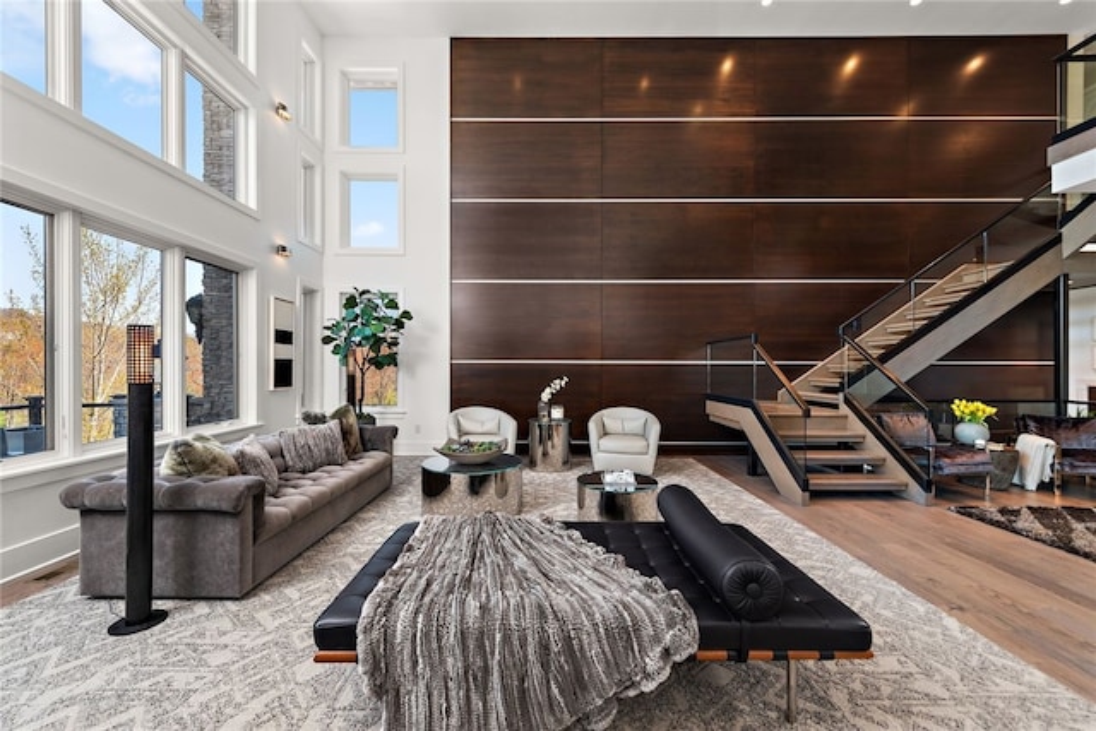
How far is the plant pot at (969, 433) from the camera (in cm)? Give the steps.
Edge pixels: (953, 433), (989, 433)
Actual span ≈ 38.5 cm
Span in the image = 989 - 953 = 36 px
Focal length ≈ 500 px
Distance = focal length * actual span / span in the image = 500 * 38.5 / 36 = 534.7 cm
